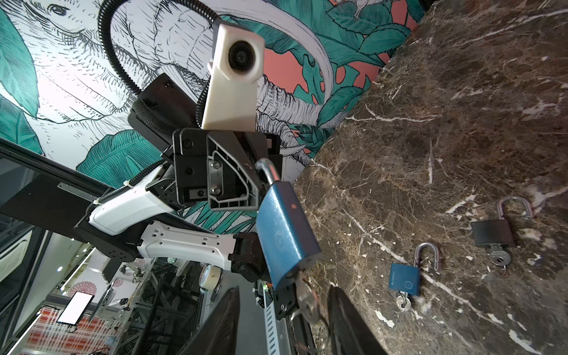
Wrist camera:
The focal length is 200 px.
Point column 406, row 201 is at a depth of 13.6 in.
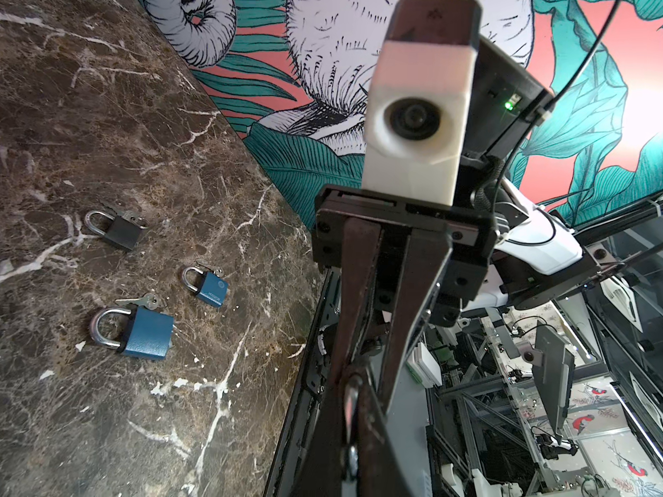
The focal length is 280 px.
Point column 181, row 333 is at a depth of 13.7 in.
